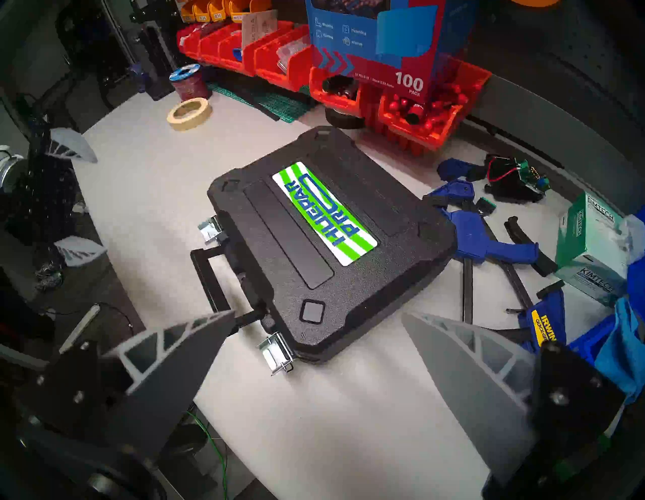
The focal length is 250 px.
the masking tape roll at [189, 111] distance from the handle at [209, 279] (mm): 577
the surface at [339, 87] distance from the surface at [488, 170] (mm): 292
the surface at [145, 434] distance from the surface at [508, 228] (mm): 460
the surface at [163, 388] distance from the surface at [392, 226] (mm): 236
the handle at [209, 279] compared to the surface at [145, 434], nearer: surface at [145, 434]
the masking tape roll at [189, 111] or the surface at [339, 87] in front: surface at [339, 87]
